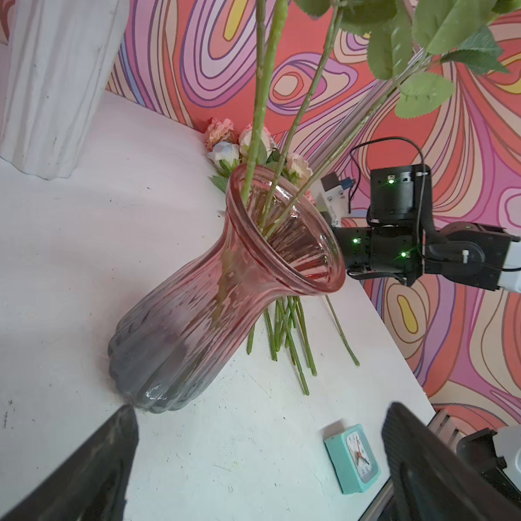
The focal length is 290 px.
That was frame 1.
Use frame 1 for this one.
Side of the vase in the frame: left.
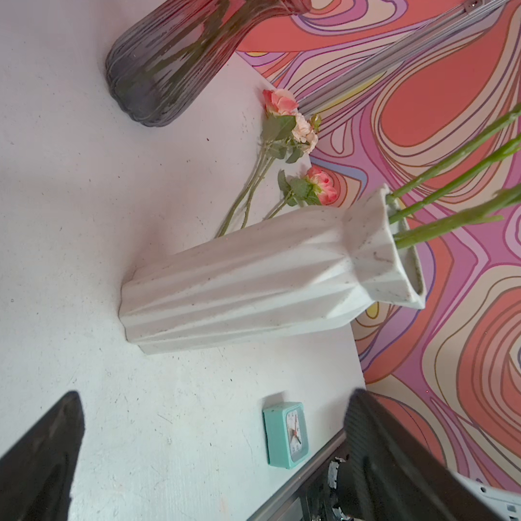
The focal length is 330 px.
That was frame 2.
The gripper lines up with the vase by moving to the left.
